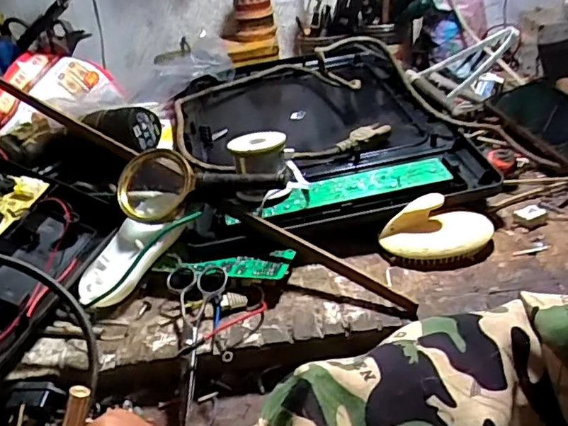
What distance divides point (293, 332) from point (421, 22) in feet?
1.74

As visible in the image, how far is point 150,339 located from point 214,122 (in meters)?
0.42

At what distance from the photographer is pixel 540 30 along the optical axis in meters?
0.72

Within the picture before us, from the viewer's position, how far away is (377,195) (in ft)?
1.59

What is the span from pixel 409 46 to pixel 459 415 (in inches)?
24.32

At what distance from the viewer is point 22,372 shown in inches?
15.38

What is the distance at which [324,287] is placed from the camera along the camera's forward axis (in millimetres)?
440

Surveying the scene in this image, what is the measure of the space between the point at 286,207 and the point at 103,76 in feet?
1.29

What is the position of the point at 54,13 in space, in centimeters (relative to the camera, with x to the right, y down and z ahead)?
(-28.0, -24.4, 68.1)

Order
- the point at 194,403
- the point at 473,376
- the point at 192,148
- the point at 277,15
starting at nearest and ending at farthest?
the point at 473,376 → the point at 194,403 → the point at 192,148 → the point at 277,15

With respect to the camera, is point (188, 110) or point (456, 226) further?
point (188, 110)

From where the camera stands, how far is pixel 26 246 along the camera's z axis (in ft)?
1.55

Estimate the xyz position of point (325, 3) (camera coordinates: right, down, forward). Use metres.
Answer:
(0.058, -0.291, 0.777)

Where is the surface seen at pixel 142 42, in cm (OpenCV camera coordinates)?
(-22.1, -26.7, 87.2)

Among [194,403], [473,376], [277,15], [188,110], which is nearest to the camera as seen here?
[473,376]

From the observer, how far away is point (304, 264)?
0.46 meters

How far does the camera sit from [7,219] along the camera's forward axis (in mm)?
446

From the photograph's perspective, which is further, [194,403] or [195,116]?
[195,116]

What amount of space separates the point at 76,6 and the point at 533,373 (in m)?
0.77

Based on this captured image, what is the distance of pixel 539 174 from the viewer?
22.30 inches

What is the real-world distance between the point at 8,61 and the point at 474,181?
0.58 m

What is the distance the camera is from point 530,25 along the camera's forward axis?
0.72 meters

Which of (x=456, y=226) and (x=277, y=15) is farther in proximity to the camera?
(x=277, y=15)
